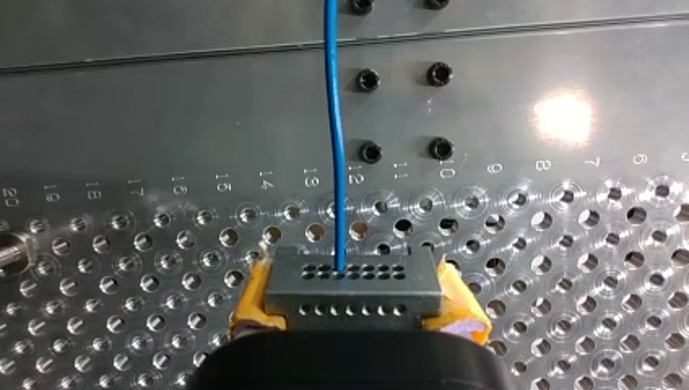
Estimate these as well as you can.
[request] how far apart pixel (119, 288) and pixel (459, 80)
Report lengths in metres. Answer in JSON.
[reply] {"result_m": 0.182}
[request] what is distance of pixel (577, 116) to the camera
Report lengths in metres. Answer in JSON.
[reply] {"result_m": 0.206}
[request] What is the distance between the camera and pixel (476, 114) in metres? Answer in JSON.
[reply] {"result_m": 0.208}
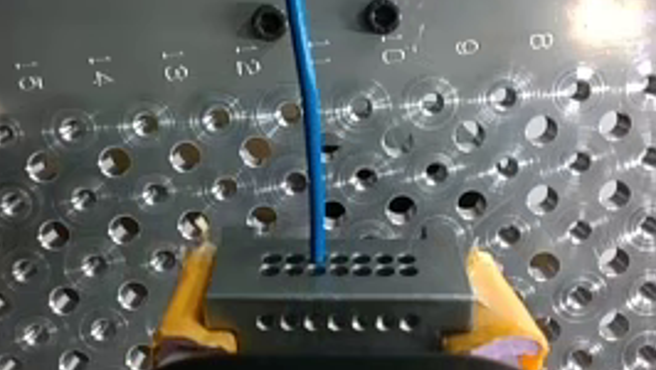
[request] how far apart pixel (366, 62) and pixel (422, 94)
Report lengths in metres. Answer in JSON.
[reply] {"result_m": 0.018}
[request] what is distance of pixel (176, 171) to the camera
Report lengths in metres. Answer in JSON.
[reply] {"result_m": 0.210}
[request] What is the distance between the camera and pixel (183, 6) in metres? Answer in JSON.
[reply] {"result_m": 0.199}
